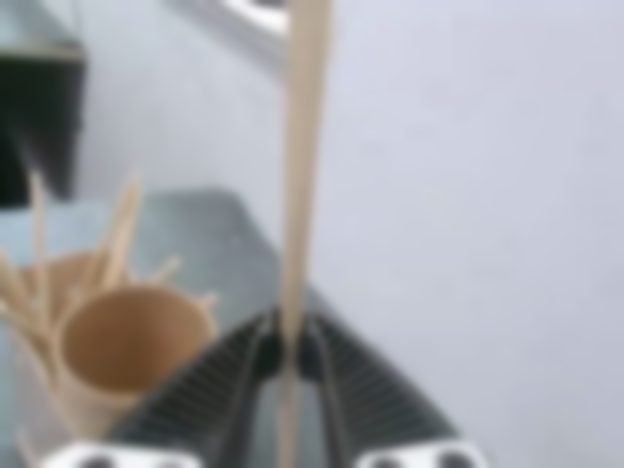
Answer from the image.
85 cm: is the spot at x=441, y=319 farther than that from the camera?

No.

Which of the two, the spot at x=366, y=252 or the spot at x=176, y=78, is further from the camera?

Probably the spot at x=176, y=78.

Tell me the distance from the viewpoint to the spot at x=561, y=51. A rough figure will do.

35 cm.

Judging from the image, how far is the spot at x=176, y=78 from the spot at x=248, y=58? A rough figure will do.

It's about 20 cm.

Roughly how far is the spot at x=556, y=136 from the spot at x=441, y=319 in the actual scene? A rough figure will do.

I'd say 21 cm.

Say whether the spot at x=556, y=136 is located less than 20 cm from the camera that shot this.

No.

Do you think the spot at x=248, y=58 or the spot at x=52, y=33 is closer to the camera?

The closer one is the spot at x=248, y=58.

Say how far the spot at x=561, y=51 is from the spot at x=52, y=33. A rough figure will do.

~117 cm

